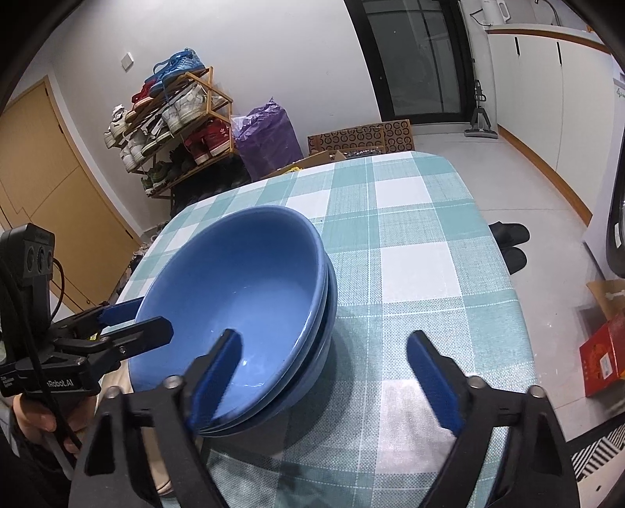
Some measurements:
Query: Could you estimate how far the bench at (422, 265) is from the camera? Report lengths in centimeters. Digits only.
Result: 22.9
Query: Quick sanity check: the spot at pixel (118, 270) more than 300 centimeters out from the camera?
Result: no
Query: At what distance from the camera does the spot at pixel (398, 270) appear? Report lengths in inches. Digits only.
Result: 9.3
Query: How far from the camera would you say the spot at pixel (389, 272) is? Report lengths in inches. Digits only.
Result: 9.3
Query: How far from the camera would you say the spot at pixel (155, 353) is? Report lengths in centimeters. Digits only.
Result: 15.0
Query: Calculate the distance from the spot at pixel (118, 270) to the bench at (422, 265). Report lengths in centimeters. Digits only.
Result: 228.2
